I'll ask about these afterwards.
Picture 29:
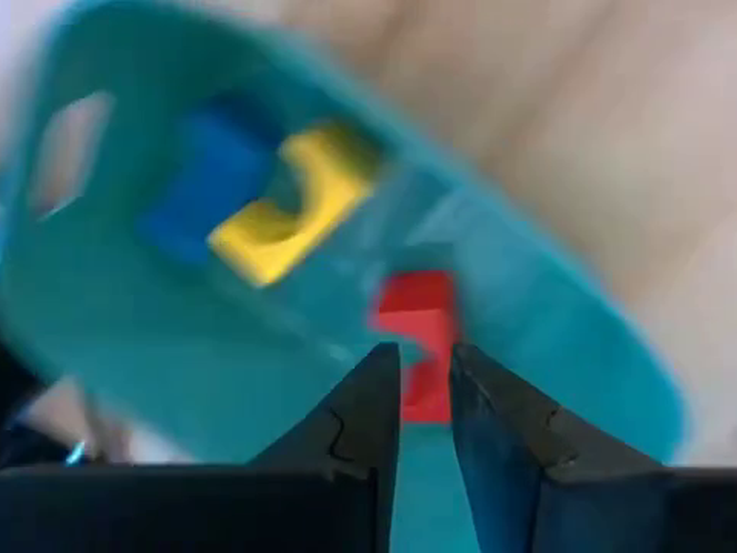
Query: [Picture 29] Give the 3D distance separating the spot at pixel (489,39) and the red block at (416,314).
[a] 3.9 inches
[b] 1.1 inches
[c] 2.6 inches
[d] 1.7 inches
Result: a
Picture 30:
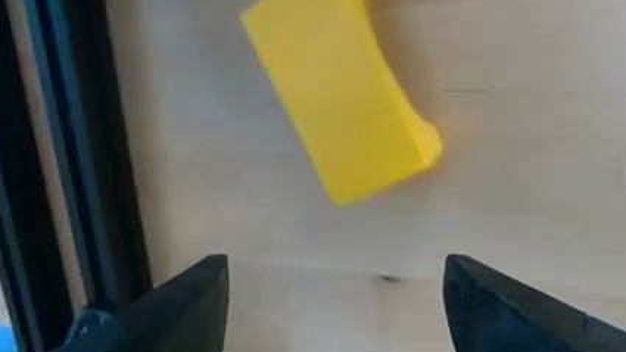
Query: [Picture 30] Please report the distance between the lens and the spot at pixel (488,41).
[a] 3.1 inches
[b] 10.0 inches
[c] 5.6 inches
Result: c
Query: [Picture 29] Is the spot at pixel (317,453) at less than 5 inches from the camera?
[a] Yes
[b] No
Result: a
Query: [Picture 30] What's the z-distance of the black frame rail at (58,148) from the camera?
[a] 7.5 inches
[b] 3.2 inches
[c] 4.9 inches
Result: a
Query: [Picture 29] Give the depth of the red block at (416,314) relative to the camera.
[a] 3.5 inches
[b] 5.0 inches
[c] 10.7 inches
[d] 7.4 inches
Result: d
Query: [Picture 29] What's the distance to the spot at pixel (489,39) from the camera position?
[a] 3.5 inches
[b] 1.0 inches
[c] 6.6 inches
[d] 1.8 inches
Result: c
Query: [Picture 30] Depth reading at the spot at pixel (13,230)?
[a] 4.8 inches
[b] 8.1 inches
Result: b
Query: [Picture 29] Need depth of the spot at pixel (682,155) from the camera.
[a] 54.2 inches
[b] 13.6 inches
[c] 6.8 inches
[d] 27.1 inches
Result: c
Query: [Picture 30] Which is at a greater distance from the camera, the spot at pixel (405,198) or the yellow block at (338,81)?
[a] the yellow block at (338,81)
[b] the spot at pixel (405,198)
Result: b
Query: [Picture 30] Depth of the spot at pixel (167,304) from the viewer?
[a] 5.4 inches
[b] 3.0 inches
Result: b
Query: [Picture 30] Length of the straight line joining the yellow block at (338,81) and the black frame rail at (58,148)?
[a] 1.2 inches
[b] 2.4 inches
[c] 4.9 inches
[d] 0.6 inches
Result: c
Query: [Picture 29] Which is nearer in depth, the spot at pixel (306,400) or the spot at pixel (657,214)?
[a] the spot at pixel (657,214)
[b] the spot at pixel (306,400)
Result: a
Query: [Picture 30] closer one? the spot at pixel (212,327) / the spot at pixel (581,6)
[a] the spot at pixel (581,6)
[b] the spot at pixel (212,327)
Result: b
